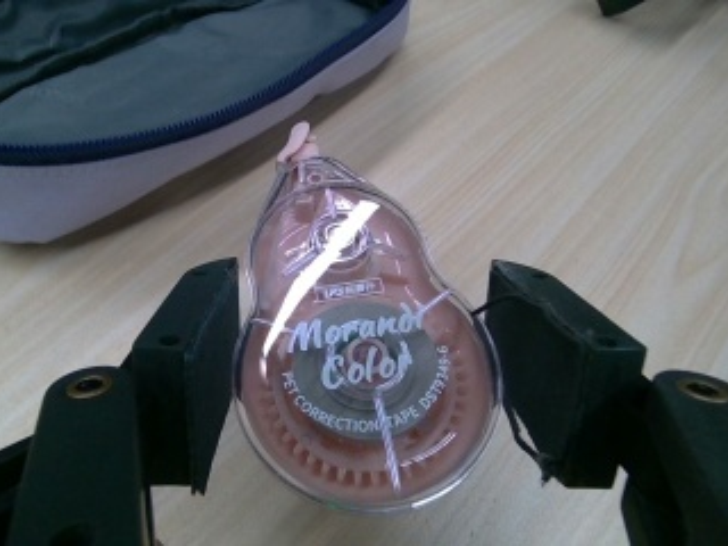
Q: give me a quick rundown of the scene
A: Two black gripper jaws are on either side of a clear and pink correction tape dispenser with white lettering. Behind it at the upper left is an open pale case with a dark zipper and dark lining. Everything is over a light wood-grain surface, and a bit of something dark shows at the top right edge.
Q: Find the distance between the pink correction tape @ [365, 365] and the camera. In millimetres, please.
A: approx. 78 mm
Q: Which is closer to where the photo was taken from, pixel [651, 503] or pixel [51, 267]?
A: pixel [651, 503]
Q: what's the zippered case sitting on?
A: The zippered case is sitting on a light wood-grain surface.
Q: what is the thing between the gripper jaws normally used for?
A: covering up writing mistakes
